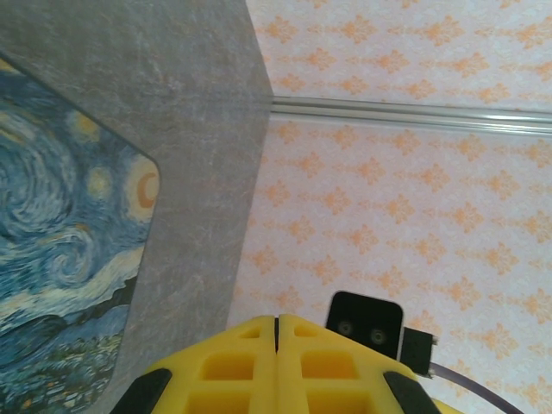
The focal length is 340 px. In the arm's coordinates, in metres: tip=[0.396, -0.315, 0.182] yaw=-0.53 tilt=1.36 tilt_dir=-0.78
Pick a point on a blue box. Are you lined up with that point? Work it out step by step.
Blue box: at (61, 259)
Spot straight below the gripper: (4, 278)
Error right in the picture ≈ 0.020 m
Error up in the picture ≈ -0.012 m (measured in the arm's xy plane; from this camera angle, the point appears above the landing spot)
Picture right, in the arm's axes = (cos(yaw), sin(yaw)) = (cos(-0.53), sin(-0.53)) = (0.863, -0.506)
Picture up, in the arm's axes = (-sin(yaw), cos(yaw)) = (0.506, 0.863)
Move = error right × picture right + error up × picture up = 0.020 × (0.863, -0.506) + (-0.012) × (0.506, 0.863) = (0.011, -0.020) m
Goal = tip + move = (0.396, -0.315) + (0.011, -0.020) = (0.407, -0.335) m
Distance to move = √(0.011² + (-0.020)²) = 0.023 m
Lined up (within 0.02 m)? 0.023 ≥ 0.02, so no
